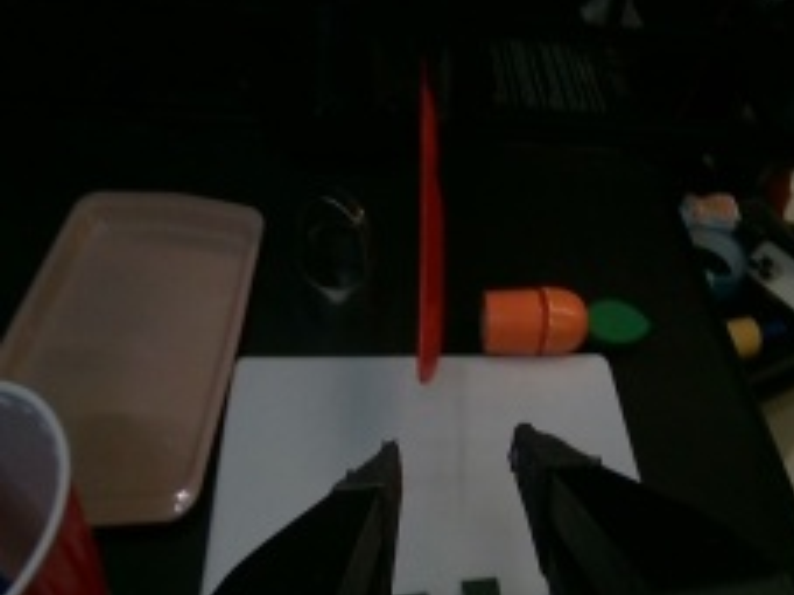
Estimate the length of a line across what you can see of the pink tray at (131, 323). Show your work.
Physical size ≈ 14.2 cm
Edges: (12, 328), (227, 378)
Apparent size = √((227 − 12)² + (378 − 328)²) = 221 px
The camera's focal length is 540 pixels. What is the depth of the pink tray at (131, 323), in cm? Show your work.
Depth = focal length × physical size / apparent size = 540 × 14.2 / 221 = 34.7 cm
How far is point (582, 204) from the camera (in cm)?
47.4
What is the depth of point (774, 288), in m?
0.663
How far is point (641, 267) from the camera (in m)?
0.444
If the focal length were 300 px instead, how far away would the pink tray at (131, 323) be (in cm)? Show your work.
Depth = focal length × physical size / apparent size = 300 × 14.2 / 221 = 19.3 cm
